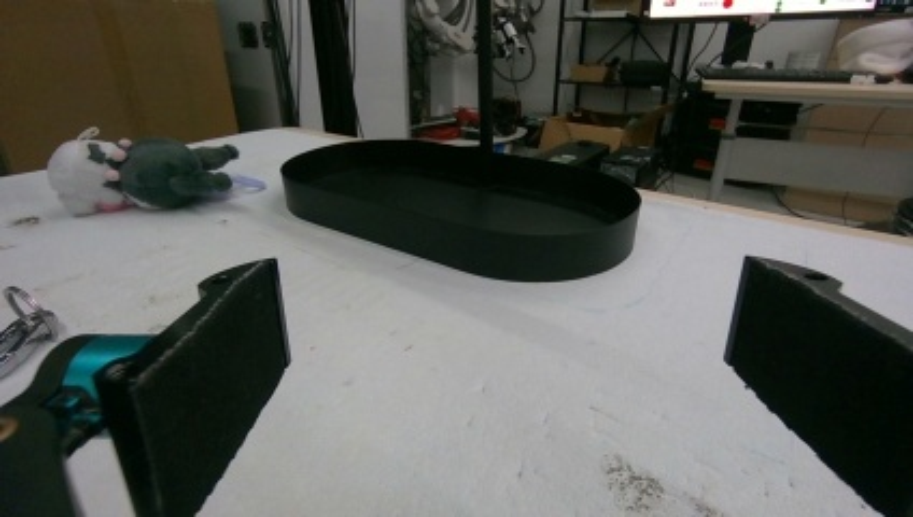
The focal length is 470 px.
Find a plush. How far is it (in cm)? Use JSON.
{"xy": [147, 173], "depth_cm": 35.9}
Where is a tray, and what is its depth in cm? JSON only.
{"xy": [511, 218], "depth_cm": 35.5}
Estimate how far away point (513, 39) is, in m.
3.153
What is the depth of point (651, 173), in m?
1.794
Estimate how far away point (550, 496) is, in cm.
14.6
